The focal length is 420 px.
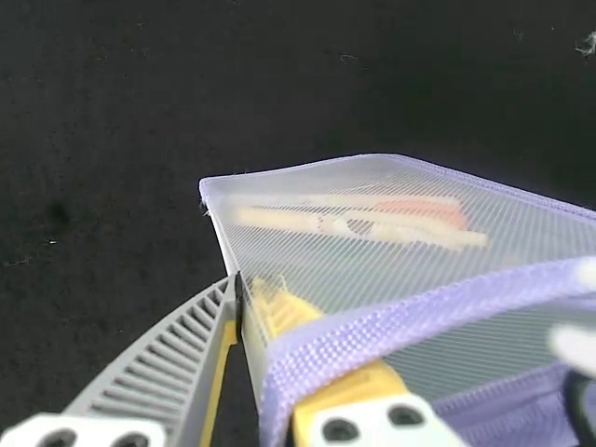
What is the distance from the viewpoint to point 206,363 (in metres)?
0.10

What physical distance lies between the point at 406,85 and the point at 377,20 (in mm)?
60

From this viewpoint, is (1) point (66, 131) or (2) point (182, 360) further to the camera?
(1) point (66, 131)

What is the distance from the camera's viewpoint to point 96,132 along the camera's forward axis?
1.061 ft

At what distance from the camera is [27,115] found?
32.3 cm

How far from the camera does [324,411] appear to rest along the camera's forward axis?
77 mm

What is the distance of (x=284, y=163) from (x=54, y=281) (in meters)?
0.19

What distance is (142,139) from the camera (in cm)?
32.4

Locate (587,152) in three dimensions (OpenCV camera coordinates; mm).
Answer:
(231, -56, 337)

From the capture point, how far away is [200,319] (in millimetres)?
113

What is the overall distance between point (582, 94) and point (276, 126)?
25.2cm

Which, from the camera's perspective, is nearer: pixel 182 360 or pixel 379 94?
pixel 182 360

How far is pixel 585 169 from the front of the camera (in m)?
0.33

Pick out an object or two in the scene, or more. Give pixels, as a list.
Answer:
- pouch (372, 250)

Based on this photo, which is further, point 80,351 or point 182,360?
point 80,351

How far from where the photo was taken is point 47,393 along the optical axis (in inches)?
11.61

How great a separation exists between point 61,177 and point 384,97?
257mm

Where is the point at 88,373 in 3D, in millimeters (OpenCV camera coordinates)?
(-148, 107, 299)
